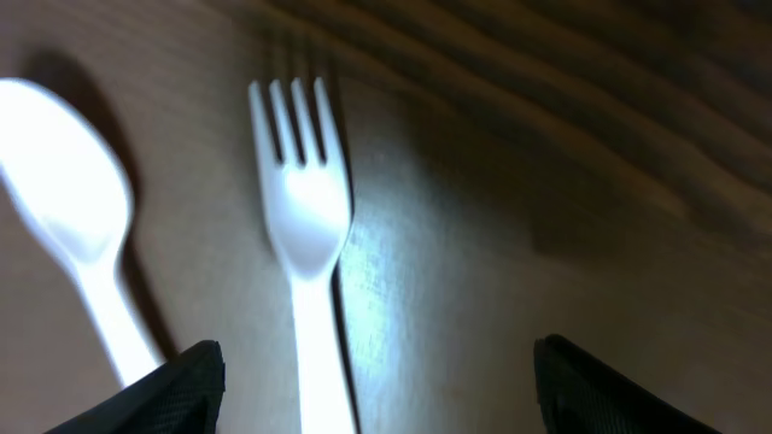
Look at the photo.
Suppose the fork at <306, 205> is pushed on its right side, camera view. Does it slide toward the white spoon at <63, 175>? yes
If the fork at <306, 205> and the white spoon at <63, 175> were both pushed leftward across the camera's view, which of the white spoon at <63, 175> or the fork at <306, 205> would be in the lead? the white spoon
